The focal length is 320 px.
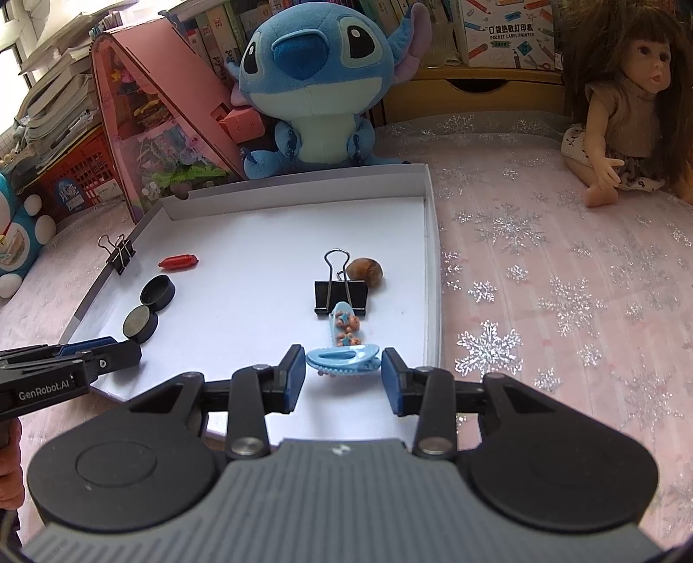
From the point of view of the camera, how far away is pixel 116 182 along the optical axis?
1.386 feet

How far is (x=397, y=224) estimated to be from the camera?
0.260 m

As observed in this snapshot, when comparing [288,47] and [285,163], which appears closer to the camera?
[288,47]

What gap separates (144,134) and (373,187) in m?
0.269

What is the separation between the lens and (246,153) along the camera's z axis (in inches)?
11.52

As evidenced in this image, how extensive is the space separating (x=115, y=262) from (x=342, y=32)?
308 mm

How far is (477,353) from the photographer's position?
176mm

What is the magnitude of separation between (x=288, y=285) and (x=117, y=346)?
137 millimetres

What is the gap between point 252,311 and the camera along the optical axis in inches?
9.07

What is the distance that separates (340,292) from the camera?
0.691 feet

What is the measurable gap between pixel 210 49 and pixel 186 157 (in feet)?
0.568

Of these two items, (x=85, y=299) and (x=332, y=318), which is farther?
(x=85, y=299)

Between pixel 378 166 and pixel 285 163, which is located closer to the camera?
pixel 378 166

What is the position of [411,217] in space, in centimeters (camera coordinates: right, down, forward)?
(5.8, -4.8, 26.3)

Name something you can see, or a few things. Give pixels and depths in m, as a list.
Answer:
- brown nut [366,270]: 0.216 m
- black binder clip [341,295]: 0.210 m
- light blue hair clip [343,362]: 0.149 m

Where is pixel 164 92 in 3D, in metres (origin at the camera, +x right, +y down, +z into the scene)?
(-0.172, -0.177, 0.241)

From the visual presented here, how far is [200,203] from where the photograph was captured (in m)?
0.330

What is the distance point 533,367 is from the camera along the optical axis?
0.159 meters
